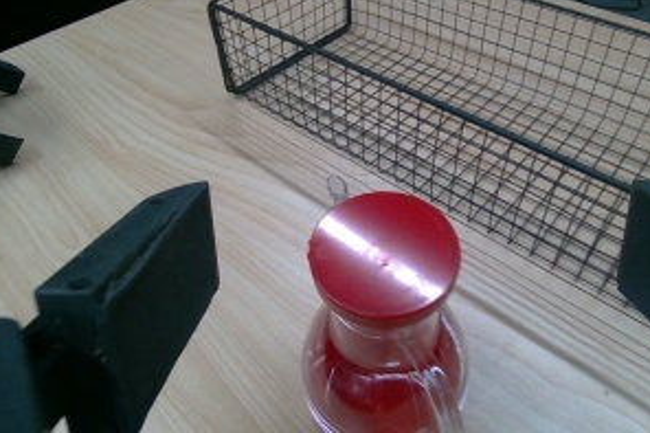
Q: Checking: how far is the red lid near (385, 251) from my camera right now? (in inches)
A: Around 5.2 inches.
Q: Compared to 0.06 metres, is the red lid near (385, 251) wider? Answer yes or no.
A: no
